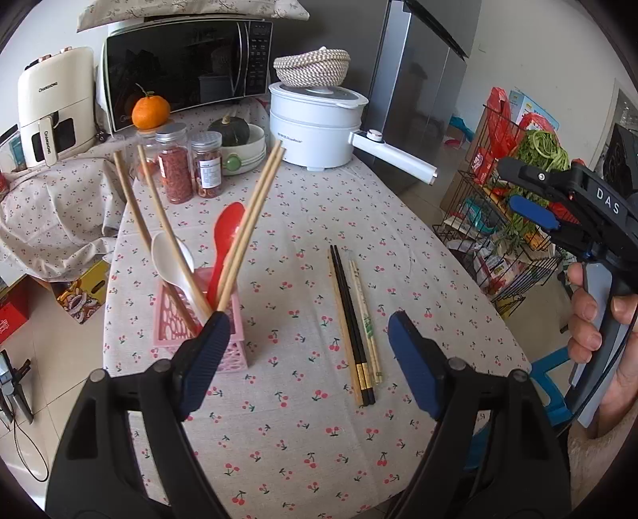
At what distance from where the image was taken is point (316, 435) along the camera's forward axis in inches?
7.88

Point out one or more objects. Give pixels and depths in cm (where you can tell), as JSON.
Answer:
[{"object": "red spoon", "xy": [225, 236], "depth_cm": 20.6}, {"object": "pink holder", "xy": [235, 339]}, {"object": "white spoon", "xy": [167, 255], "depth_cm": 18.5}, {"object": "cherry-print tablecloth", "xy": [302, 248], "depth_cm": 38.4}]

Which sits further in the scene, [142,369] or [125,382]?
[142,369]

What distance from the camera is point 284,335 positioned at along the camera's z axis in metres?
0.28

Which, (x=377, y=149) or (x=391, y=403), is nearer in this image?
(x=391, y=403)

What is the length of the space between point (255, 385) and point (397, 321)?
19.7cm

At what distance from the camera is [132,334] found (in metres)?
0.24

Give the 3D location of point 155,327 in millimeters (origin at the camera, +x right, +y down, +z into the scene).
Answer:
(-123, 62, 163)

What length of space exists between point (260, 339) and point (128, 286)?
0.698 feet

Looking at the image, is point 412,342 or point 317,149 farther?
point 317,149

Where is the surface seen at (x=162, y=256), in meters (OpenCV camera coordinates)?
(-0.125, 0.004, 0.184)

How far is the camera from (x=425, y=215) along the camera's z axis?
3.432 feet

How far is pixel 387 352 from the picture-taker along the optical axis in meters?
0.28

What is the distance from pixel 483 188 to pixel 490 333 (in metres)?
0.33

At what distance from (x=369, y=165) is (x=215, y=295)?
64.3 centimetres

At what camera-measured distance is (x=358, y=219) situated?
45.3 cm

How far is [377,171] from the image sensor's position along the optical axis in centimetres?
75.9

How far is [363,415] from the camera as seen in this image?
21.8 cm
